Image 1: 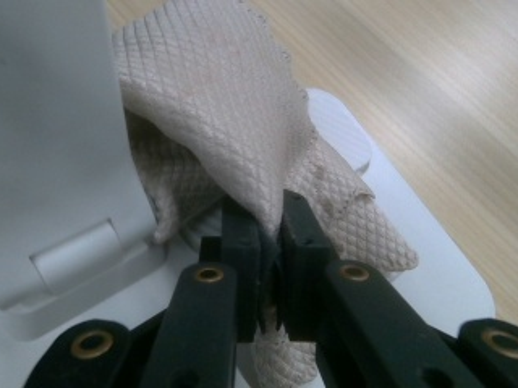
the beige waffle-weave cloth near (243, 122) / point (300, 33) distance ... 14.9 cm
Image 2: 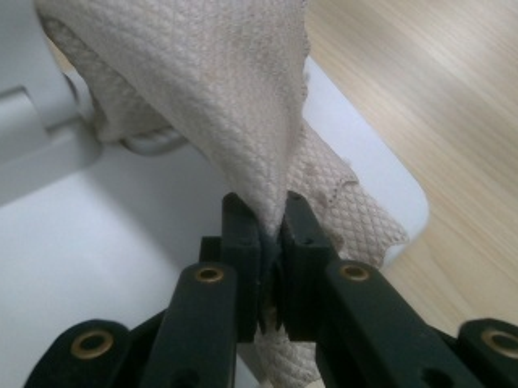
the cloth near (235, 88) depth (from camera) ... 8.0 cm
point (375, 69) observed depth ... 20.3 cm
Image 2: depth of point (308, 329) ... 7.8 cm
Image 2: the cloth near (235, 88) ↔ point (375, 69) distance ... 14.9 cm
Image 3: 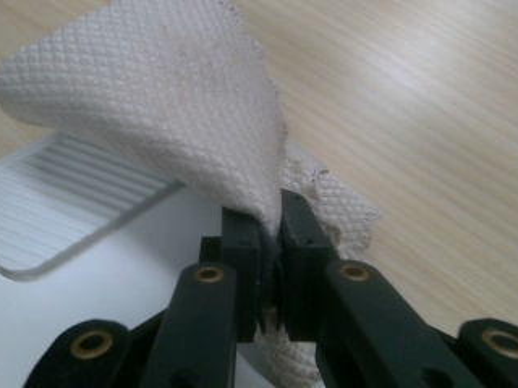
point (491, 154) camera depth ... 18.4 cm
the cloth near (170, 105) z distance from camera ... 8.1 cm
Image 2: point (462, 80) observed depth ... 22.4 cm
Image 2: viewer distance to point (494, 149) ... 20.3 cm
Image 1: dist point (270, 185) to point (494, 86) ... 23.3 cm
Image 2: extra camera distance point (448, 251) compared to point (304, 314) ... 8.5 cm
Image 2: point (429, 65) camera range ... 22.1 cm
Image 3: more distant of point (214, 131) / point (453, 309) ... point (453, 309)
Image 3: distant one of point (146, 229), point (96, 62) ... point (146, 229)
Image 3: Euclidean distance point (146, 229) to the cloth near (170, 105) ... 4.9 cm
